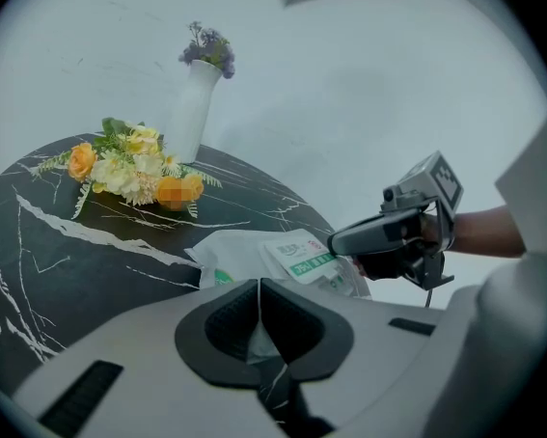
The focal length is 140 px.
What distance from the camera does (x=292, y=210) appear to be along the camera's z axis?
41.7cm

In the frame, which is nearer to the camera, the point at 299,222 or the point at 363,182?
the point at 299,222

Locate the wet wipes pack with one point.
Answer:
(241, 254)

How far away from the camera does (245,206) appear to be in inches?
11.71

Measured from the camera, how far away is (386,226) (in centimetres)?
13.2

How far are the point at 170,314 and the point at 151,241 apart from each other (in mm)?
110

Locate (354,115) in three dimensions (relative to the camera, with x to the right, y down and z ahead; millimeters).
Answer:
(315, -385, 443)

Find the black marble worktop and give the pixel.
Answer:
(68, 277)

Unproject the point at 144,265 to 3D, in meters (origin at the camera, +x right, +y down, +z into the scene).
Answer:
(-0.121, 0.046, 0.105)

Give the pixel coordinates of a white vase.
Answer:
(193,113)

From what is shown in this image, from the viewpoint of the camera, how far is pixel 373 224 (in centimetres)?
13.9

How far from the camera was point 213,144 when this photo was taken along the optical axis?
2.237 ft

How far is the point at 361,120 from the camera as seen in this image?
1.444 ft

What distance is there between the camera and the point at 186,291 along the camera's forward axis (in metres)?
0.11

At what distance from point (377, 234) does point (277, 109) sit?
63.9cm

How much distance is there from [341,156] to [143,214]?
60.9cm

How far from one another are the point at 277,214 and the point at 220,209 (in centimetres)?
14.5

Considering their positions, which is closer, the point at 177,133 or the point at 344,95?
the point at 177,133

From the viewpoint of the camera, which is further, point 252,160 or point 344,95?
point 252,160

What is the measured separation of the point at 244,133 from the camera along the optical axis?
2.033 ft
